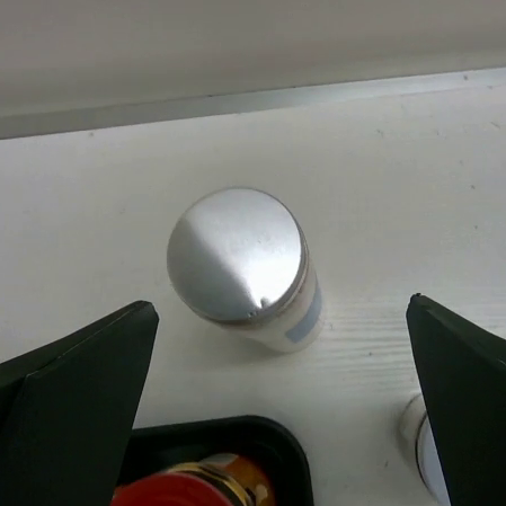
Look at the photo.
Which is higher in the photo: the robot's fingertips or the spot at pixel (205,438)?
The robot's fingertips are higher in the photo.
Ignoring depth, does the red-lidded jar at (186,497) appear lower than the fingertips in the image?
Yes.
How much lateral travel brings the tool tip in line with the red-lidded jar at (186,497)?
1.5 inches to the left or so.
